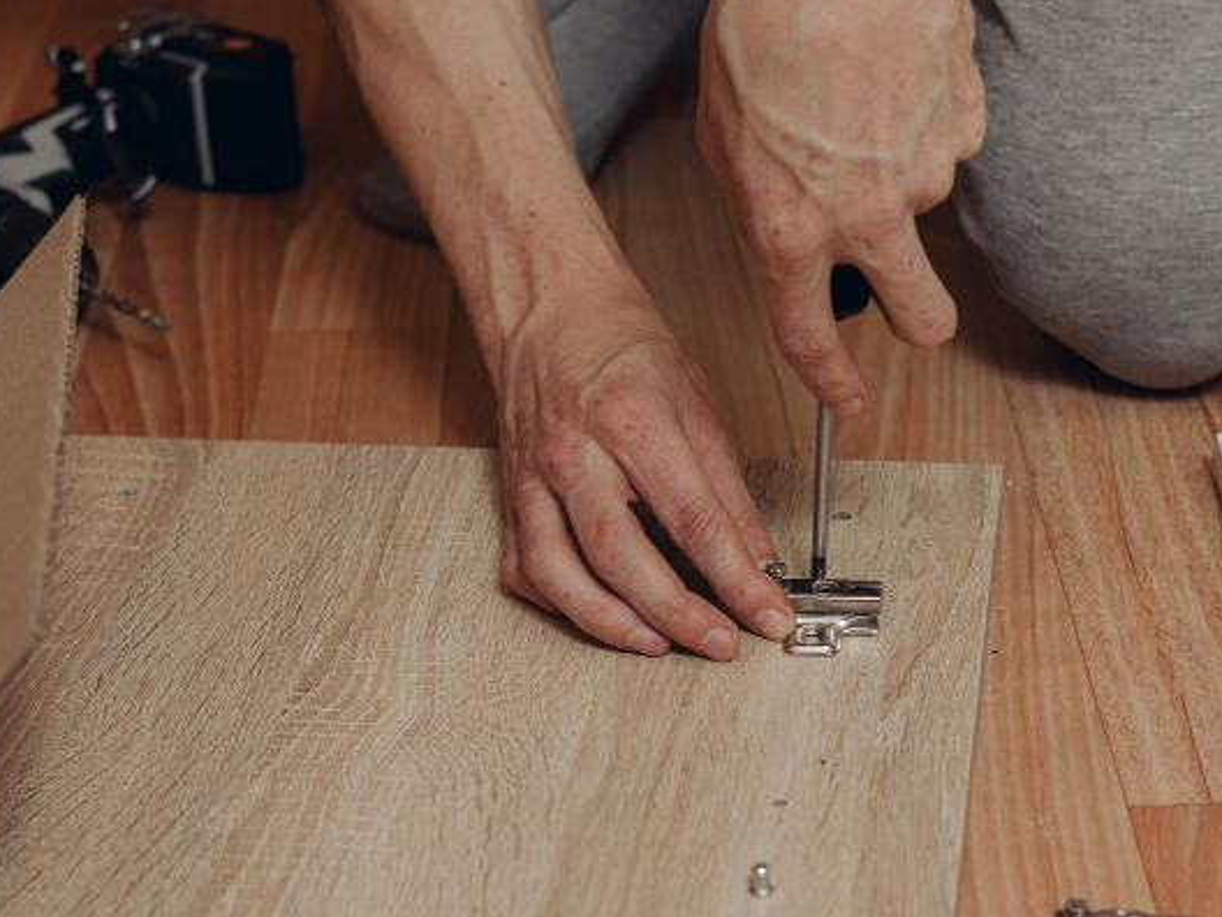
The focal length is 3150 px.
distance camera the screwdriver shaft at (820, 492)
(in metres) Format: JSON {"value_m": 1.30}
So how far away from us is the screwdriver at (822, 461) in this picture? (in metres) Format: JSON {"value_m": 1.29}
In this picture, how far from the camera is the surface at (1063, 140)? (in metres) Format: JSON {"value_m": 1.47}
